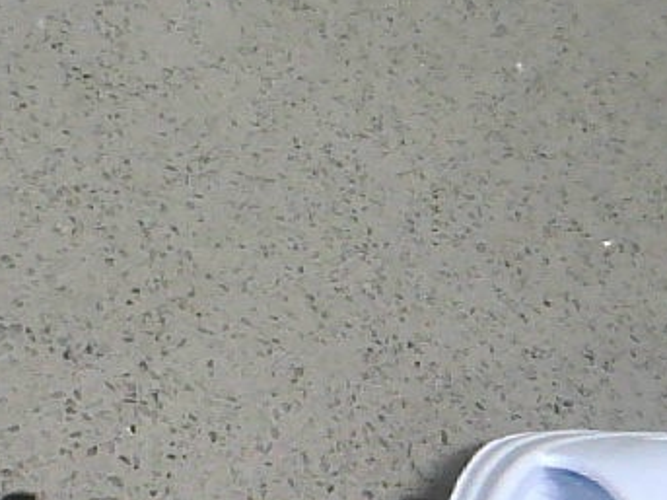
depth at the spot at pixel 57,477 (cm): 21.2
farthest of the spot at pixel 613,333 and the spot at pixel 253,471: spot at pixel 613,333
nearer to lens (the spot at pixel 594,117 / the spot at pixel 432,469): spot at pixel 432,469
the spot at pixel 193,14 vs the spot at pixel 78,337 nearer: spot at pixel 78,337
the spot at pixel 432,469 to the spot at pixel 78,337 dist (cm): 10.1
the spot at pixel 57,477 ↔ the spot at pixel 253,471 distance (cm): 4.9
